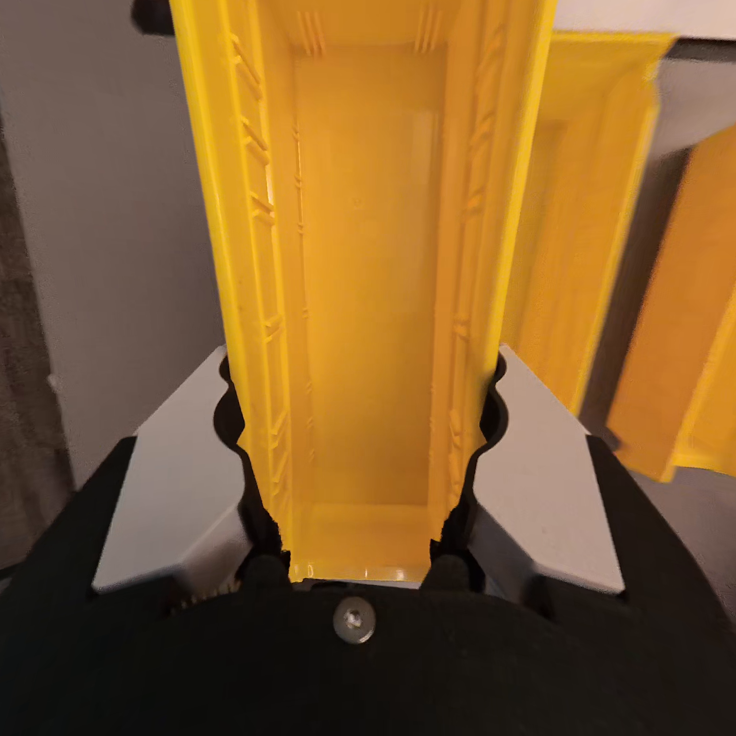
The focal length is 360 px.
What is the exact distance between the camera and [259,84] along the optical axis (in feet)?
0.466

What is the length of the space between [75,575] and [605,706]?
7.9cm

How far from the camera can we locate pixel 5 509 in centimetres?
138.2

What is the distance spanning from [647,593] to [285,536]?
0.554 feet

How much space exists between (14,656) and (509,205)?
0.468 feet

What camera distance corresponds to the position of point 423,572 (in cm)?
19.8

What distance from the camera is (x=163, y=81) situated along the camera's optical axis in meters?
0.313

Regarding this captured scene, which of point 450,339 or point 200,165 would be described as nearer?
point 200,165

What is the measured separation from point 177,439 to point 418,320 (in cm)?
14.9

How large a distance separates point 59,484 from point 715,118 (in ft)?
6.236

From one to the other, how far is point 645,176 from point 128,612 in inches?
17.11

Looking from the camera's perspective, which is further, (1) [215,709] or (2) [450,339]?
(2) [450,339]

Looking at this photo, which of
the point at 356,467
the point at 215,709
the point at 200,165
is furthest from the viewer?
the point at 356,467

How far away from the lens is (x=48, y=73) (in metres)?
0.315

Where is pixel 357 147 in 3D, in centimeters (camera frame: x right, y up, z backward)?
(-0.5, 11.2, -18.3)

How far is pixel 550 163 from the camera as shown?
0.315 meters

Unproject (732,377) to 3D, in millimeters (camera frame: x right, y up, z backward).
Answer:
(343, -8, -336)

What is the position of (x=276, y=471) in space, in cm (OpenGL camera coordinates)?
(-4.4, -5.0, -17.2)

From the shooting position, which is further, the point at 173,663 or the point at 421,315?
the point at 421,315

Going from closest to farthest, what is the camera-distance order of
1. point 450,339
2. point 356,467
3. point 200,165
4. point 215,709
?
point 215,709 < point 200,165 < point 450,339 < point 356,467

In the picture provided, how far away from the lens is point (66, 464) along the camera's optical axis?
1308 millimetres

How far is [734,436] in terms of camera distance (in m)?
0.330

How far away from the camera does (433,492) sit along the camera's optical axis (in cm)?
22.0
